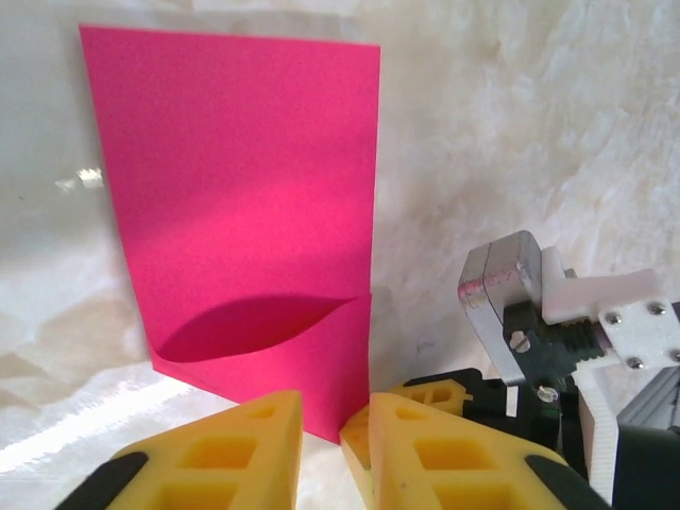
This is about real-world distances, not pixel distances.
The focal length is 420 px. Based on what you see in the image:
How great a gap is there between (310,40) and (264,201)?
0.059 meters

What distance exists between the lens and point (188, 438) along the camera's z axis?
68mm

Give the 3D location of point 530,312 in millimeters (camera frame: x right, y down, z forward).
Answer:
(56, 15, 117)

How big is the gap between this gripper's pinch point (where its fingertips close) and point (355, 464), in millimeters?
83

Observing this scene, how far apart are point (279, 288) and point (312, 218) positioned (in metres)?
0.030

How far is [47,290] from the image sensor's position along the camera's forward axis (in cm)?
11.8

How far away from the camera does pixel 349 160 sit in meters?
0.169

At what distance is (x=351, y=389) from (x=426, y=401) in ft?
0.115

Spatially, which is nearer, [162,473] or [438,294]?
[162,473]

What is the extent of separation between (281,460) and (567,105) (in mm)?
276

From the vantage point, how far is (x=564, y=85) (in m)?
0.249

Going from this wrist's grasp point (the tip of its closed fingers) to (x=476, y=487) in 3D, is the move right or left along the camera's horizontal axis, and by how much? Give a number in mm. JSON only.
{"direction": "right", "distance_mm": 19}

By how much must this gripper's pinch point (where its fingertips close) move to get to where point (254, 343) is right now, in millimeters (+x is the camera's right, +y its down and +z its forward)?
(-31, -1, 68)

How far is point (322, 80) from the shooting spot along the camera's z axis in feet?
0.503

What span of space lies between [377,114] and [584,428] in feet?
0.448

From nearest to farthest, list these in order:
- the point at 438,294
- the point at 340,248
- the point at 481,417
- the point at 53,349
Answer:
the point at 53,349
the point at 481,417
the point at 340,248
the point at 438,294

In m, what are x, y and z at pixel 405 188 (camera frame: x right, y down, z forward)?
(0.033, -0.032, 0.191)

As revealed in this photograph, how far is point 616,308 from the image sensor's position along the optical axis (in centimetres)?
10.4

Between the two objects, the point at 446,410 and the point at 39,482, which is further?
the point at 446,410

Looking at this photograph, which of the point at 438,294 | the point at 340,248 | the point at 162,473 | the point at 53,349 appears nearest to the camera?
the point at 162,473

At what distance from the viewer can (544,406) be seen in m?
0.147

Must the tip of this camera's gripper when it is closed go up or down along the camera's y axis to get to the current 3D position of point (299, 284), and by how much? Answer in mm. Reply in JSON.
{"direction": "up", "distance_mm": 24}

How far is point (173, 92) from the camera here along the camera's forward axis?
125 millimetres

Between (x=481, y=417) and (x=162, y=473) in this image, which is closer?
(x=162, y=473)

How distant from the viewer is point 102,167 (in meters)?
0.119

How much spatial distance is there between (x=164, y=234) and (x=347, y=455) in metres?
0.115

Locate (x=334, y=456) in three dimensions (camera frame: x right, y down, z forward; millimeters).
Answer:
(1, 96, 202)
